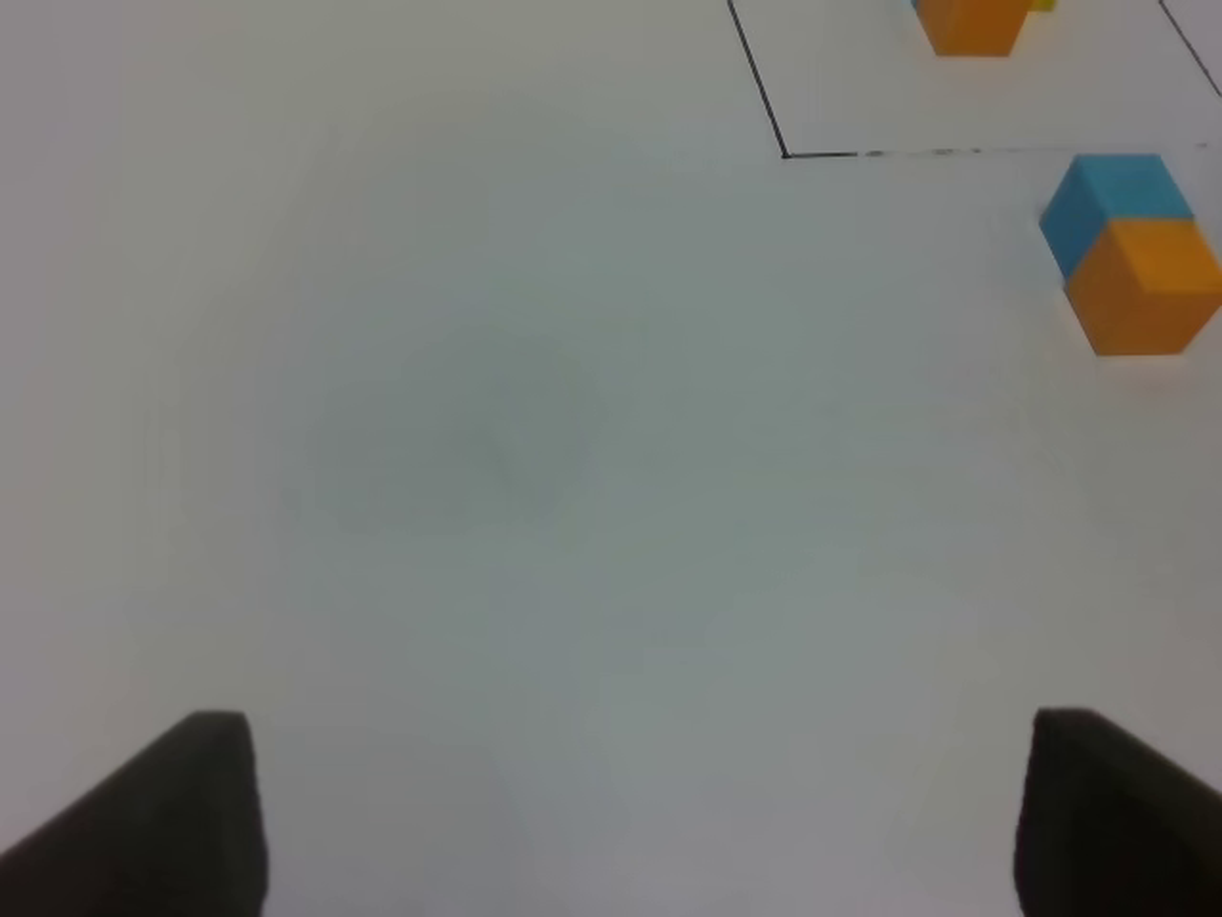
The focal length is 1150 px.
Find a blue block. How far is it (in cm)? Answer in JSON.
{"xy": [1104, 190], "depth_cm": 47.2}
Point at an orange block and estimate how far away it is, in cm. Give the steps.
Position in the image: (1142, 291)
Opposite edges: (1143, 218), (1143, 354)
Size in the image = 354 - 218 = 136 px
True size ≈ 5.4 cm
Depth = focal length * true size / size in the image = 1150 * 5.4 / 136 = 45.7 cm
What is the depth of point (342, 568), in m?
0.382
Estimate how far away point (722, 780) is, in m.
0.356
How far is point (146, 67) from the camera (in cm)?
50.8
